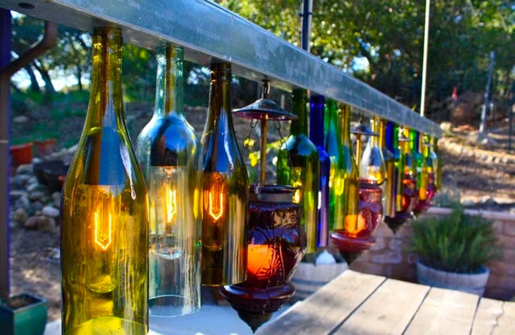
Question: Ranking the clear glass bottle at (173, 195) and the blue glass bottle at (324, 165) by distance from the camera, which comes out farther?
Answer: Probably the blue glass bottle.

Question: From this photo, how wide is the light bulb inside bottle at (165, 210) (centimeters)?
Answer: It measures about 3.7 centimeters.

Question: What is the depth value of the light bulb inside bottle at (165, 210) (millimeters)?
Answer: It's about 843 millimeters away.

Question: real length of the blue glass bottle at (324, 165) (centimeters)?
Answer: Looks like 25.0 centimeters.

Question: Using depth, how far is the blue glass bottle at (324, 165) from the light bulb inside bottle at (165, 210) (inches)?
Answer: About 17.4 inches apart.

